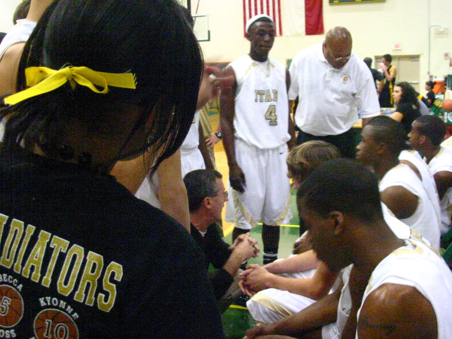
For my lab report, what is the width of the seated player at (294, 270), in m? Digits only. 0.45
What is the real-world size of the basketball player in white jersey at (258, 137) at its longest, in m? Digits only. 1.63
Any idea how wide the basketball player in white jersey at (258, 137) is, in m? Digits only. 0.45
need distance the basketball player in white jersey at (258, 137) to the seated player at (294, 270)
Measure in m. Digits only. 1.21
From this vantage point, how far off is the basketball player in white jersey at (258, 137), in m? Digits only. 4.85
